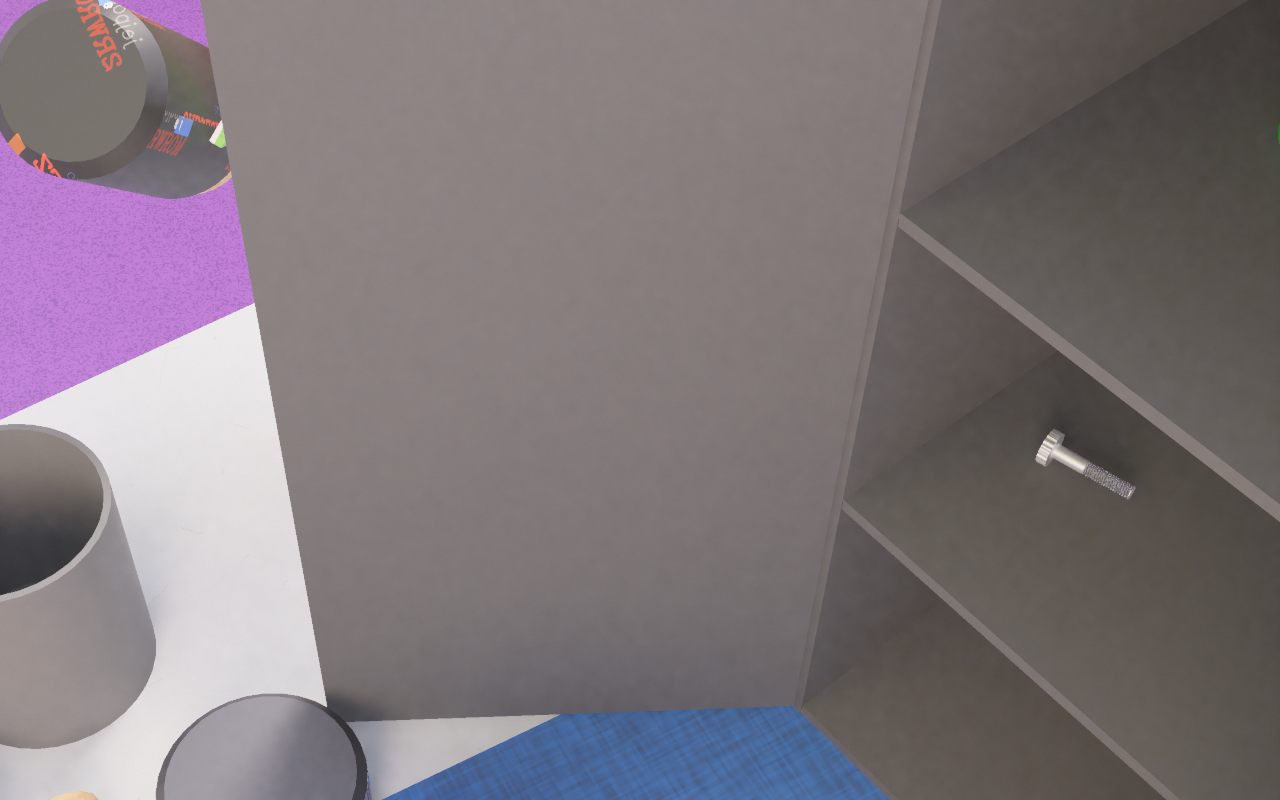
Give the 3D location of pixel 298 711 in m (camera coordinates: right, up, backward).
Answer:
(-0.142, -0.129, -0.762)

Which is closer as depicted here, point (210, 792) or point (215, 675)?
point (210, 792)

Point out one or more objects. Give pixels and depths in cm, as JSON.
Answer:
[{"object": "jar", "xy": [111, 100], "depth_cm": 67.2}]

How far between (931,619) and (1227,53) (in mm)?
307

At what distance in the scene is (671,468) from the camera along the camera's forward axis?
0.68m

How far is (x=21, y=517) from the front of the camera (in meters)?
0.80

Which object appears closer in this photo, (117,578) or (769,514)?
(769,514)

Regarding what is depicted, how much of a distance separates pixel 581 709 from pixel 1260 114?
377 mm

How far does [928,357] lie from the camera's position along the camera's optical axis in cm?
66.4

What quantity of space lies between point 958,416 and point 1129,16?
180 mm

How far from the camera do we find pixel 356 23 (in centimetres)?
51.2

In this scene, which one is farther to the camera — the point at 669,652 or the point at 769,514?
the point at 669,652

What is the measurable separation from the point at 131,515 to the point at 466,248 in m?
0.36

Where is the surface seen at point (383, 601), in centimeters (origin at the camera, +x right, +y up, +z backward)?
(-10.2, -8.0, -72.8)

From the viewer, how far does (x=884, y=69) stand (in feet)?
1.76

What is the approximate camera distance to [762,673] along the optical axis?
2.584ft

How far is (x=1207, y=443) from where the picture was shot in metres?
0.52

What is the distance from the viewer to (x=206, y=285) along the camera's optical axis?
7.020ft
